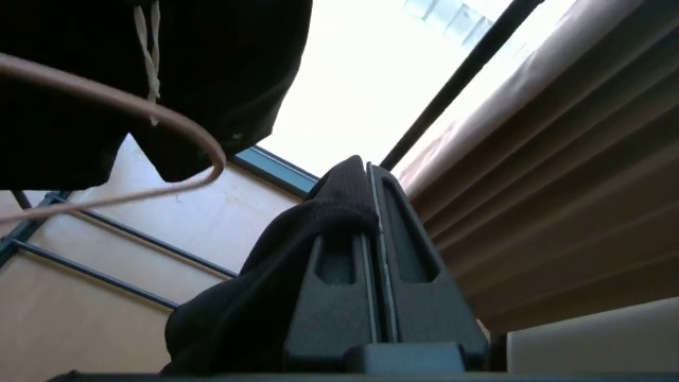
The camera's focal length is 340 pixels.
What is the depth value of the surface at column 659, row 141? In centimetres, please. Answer: The camera is 65.0cm from the surface at column 659, row 141.
At what distance from the camera does the surface at column 624, row 307 appear? In centimetres, please. Answer: About 107.8cm from the camera.
What depth does the camera see the surface at column 552, row 261 at? In centimetres, please. Answer: 104.7cm, roughly.
which of the surface at column 134, row 165 and the surface at column 638, row 239 does the camera see from farther away Answer: The surface at column 134, row 165 is deeper.
What's the distance from my viewpoint to the surface at column 603, row 305? In centimetres, please. Answer: Roughly 111.5cm from the viewpoint.
Depth estimate for the surface at column 108, row 209, please. In centimetres, please. Answer: Maybe 116.5cm.
Next, the distance between the surface at column 552, row 261 and the surface at column 659, row 141. In centimetres, please. Answer: Straight line: 50.5cm.
